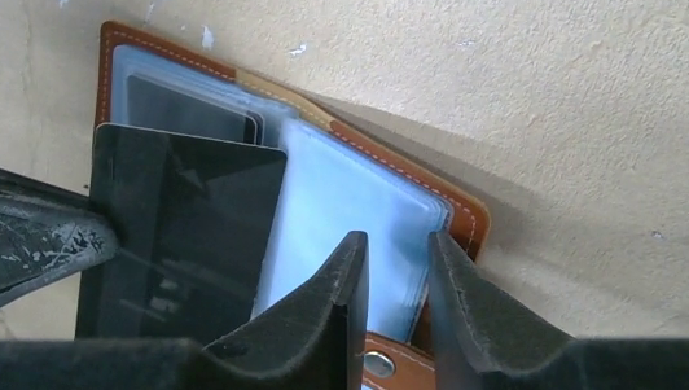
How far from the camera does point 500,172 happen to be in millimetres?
156

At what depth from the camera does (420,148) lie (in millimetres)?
166

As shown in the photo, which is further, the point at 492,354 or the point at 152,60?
the point at 152,60

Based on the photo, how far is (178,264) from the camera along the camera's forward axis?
7.23 inches

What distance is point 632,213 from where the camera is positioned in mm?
141

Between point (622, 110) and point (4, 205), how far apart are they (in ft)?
0.531

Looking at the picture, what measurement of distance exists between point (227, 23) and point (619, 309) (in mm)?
150

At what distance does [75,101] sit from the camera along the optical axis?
0.239 meters

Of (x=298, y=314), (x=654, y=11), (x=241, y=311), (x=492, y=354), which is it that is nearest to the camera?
(x=492, y=354)

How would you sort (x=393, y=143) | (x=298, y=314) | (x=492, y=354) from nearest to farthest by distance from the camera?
(x=492, y=354)
(x=298, y=314)
(x=393, y=143)

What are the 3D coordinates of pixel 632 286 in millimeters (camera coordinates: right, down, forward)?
(79, 25, 147)

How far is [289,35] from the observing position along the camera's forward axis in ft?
0.581

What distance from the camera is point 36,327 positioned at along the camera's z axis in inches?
12.60

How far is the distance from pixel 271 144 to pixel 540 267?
9.1 cm

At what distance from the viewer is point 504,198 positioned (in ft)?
0.518

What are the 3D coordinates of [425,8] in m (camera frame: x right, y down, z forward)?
(0.022, -0.051, 0.152)

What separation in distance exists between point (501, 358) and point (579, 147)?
9.2cm

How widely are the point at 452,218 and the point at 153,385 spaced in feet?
0.429

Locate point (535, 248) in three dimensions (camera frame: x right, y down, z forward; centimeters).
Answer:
(5.5, 1.5, 15.8)

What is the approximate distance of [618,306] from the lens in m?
0.151

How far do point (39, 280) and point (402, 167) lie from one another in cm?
10.7

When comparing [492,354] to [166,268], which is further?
[166,268]
